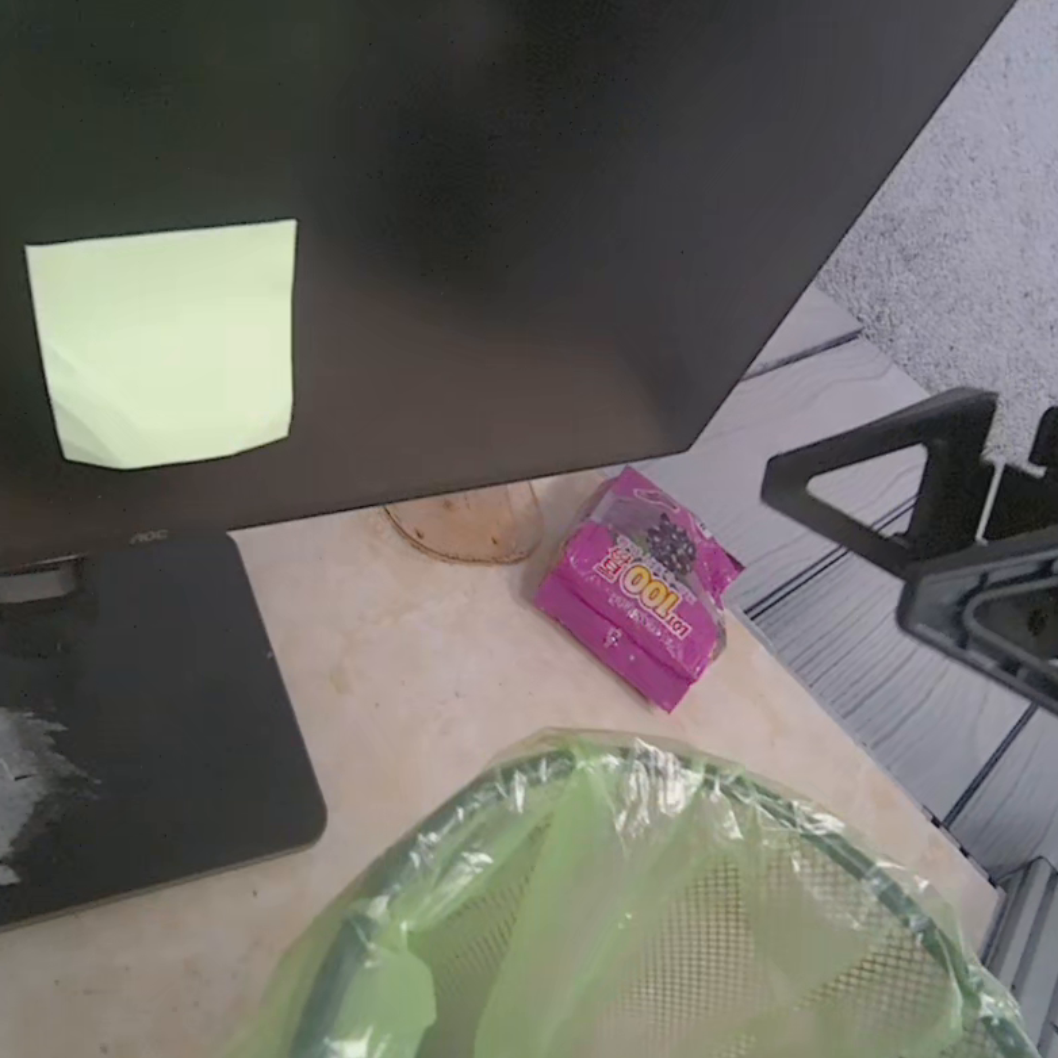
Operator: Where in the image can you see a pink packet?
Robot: (639, 595)
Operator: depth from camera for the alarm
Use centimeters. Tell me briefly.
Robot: The camera can't see the alarm from here.
